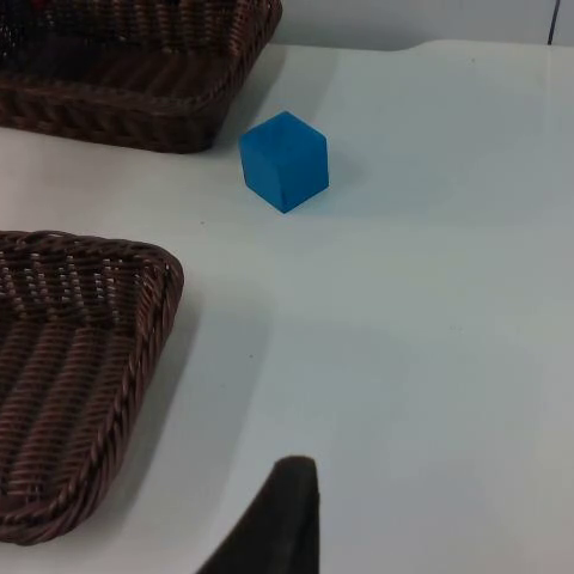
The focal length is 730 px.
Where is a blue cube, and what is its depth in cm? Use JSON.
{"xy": [284, 152], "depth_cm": 54.3}
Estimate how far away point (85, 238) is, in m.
0.47
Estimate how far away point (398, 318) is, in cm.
50.0
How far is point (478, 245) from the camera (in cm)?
54.6
